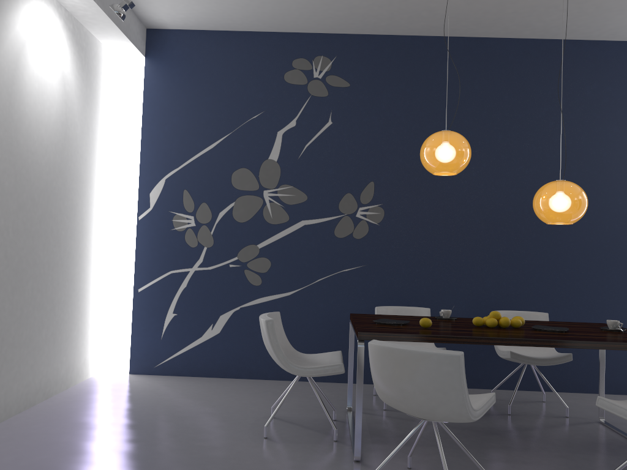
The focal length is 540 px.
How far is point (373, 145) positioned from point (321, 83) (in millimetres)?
827

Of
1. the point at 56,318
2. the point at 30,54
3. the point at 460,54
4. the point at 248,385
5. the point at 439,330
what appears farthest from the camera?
the point at 460,54

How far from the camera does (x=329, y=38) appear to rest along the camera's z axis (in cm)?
549

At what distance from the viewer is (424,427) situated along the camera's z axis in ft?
9.79

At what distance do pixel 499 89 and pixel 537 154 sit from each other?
75cm

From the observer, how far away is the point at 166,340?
17.7 ft

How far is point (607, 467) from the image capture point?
3.33m

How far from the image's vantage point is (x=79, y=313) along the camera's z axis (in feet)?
16.2

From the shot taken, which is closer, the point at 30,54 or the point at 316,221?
the point at 30,54

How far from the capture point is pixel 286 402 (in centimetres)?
457

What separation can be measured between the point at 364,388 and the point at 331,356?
4.14 feet

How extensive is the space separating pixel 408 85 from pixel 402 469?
12.1ft

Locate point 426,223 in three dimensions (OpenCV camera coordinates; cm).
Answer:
(112, -11, 539)

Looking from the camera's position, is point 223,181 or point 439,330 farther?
point 223,181

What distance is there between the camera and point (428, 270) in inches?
212

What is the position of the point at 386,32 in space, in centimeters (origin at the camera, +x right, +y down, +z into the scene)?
(72, -203, 542)

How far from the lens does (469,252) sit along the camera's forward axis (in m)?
5.37

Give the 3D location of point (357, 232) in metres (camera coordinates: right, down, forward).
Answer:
(0.44, -0.02, 5.40)

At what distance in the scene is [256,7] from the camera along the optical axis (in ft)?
16.3

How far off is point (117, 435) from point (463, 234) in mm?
3568

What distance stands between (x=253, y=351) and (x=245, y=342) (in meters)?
0.12

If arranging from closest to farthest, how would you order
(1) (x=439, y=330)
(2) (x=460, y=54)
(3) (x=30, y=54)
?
1. (1) (x=439, y=330)
2. (3) (x=30, y=54)
3. (2) (x=460, y=54)
